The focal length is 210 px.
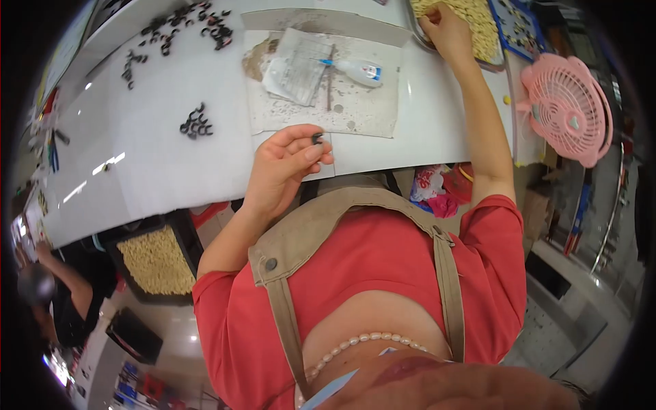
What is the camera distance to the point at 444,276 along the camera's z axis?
0.570ft

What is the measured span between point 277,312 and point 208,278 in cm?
17.4

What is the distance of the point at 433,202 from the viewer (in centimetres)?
65.0

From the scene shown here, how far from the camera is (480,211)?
235 millimetres

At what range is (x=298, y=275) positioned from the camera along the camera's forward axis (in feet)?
0.619

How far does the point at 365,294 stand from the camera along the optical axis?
19.4 cm

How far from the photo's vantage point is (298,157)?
8.50 inches

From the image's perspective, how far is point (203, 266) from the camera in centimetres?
29.6

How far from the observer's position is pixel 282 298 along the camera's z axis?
17.3 centimetres

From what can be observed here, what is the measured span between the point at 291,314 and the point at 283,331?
1.9 centimetres

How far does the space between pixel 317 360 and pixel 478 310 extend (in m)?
0.158

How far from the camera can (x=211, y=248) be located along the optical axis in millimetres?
290

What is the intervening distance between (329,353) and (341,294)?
5.8 cm

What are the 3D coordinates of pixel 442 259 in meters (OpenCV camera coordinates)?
(0.109, 0.047, 0.184)

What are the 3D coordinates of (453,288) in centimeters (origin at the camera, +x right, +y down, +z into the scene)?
(11.2, 7.0, 16.2)

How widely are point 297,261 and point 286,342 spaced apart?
0.077m

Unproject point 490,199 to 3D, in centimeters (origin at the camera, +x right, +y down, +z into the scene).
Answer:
(21.8, -1.9, 22.9)
